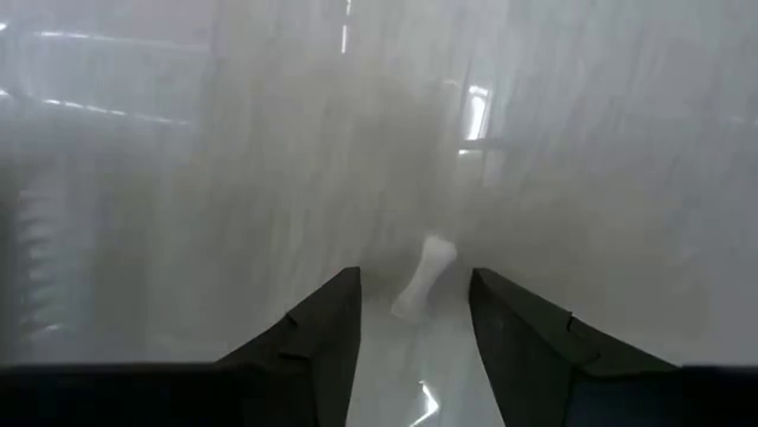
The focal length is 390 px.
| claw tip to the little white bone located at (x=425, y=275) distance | 12 millimeters |
